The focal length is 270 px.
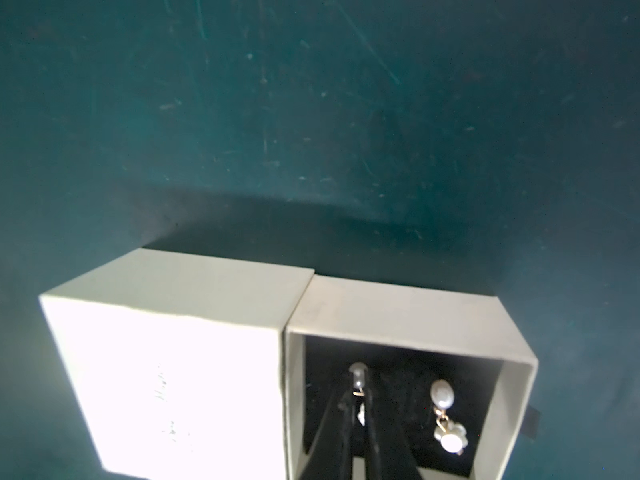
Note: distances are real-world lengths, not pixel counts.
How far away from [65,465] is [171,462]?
161 mm

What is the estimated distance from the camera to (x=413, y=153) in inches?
3.53

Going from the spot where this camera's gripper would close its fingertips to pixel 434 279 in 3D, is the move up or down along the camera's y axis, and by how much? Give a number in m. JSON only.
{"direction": "up", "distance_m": 0.035}

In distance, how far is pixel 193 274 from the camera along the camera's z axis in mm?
109

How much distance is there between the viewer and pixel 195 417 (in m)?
0.100

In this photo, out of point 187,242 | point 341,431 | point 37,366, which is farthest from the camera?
point 37,366

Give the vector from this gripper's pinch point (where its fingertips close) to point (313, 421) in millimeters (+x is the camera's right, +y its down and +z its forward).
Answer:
(-13, 21, 18)

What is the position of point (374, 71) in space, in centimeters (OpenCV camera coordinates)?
(1.8, -5.1, 8.5)

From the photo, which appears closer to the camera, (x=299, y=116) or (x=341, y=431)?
(x=341, y=431)

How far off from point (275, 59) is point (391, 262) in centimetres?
7.9

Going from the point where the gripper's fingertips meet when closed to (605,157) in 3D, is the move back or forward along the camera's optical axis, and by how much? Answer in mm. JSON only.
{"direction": "back", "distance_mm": 19}

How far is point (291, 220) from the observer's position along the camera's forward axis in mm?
109

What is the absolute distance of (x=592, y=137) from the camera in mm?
75

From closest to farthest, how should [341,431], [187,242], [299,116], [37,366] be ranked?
[341,431] → [299,116] → [187,242] → [37,366]

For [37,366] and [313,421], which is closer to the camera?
[313,421]

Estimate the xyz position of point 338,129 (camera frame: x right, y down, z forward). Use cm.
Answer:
(0.7, -3.6, 9.3)

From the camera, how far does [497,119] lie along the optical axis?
0.263ft

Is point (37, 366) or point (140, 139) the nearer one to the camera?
point (140, 139)

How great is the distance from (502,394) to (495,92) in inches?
3.68

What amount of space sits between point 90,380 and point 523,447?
0.182 metres

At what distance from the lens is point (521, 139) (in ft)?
0.264

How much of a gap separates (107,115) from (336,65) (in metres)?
0.091

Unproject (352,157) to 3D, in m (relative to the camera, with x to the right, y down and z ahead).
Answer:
(0.012, -0.028, 0.095)

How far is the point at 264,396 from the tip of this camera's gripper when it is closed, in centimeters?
2.9

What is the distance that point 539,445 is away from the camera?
0.116m

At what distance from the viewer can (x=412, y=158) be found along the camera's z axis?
3.55 inches

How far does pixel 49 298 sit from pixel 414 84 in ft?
0.432
